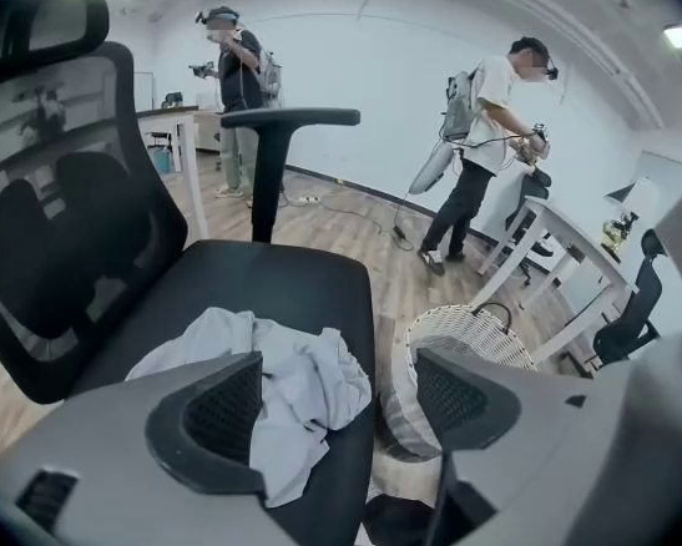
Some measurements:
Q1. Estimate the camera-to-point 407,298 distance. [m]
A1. Roughly 1.06 metres

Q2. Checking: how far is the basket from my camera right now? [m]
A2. Roughly 0.54 metres

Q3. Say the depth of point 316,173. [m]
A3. Roughly 2.38 metres

